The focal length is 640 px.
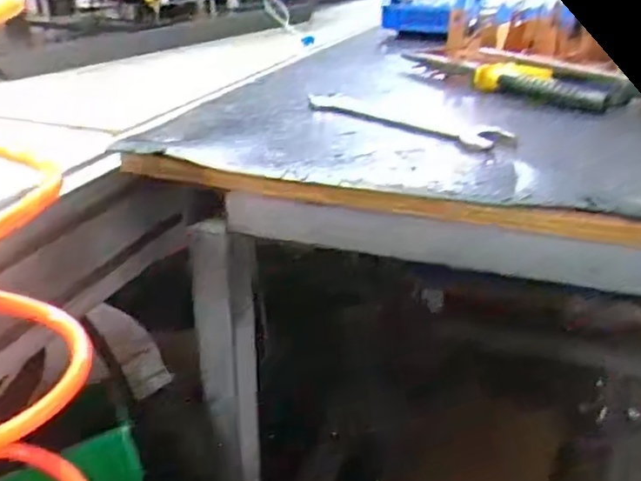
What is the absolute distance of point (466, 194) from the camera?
0.33 m

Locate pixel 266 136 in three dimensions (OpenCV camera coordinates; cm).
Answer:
(-3.5, -6.7, 41.6)

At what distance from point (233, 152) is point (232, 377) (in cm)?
15.4

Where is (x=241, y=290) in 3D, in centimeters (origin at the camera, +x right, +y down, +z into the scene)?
(-5.2, 3.3, 42.6)

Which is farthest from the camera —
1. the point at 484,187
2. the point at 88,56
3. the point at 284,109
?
the point at 88,56

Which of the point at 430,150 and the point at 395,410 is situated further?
the point at 395,410

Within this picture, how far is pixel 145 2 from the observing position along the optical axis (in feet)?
2.54

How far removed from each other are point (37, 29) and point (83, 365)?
530mm

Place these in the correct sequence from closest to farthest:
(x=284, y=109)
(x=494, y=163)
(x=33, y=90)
(x=494, y=163)
(x=284, y=109)
(x=33, y=90)

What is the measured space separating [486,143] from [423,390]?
2.069ft

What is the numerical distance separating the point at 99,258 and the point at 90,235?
1.9 cm

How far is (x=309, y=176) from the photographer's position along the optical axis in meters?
0.35

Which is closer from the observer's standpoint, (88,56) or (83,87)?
(83,87)

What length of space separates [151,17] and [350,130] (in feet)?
1.51

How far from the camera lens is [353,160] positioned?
37.1cm

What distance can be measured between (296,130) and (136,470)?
0.44m

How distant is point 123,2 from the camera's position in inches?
30.17

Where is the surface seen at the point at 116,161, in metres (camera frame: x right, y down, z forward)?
(-0.127, -0.049, 0.401)

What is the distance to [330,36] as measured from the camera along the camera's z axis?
84.6 centimetres

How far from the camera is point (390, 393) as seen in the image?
3.350 ft

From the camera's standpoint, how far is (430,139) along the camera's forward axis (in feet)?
1.33

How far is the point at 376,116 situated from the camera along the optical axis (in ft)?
1.49

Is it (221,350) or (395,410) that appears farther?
(395,410)
